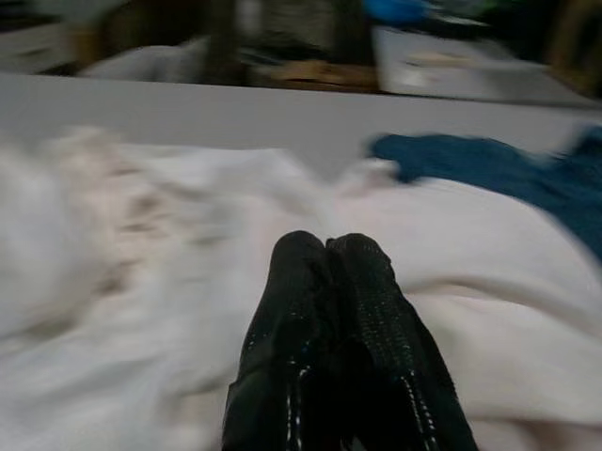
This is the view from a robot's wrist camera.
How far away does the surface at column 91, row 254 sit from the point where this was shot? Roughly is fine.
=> 216mm
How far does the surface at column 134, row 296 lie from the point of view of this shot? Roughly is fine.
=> 197mm
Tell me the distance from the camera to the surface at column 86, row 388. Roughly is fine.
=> 153mm
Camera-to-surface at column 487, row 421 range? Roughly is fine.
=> 123mm
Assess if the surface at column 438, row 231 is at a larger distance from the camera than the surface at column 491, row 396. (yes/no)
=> Yes
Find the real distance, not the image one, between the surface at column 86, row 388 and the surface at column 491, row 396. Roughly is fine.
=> 155mm
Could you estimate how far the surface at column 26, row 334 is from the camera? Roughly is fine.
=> 188mm
